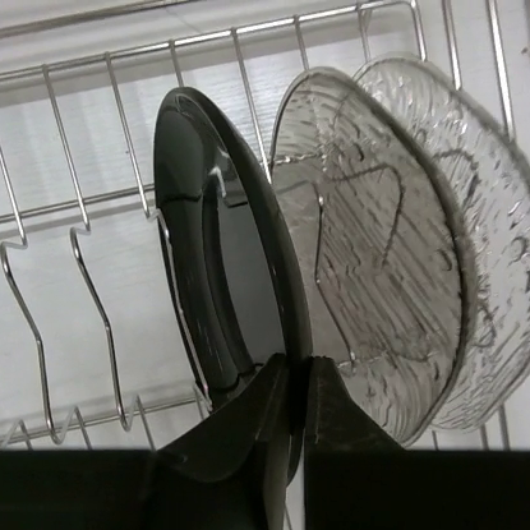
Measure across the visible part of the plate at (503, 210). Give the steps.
True size: about 10.7 cm
Edge pixels: (436, 69), (510, 394)
Size in pixels = sqrt((510 - 436)^2 + (394 - 69)^2) = 333 px
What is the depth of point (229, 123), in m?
0.160
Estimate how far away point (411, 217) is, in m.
0.154
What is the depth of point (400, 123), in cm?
15.0
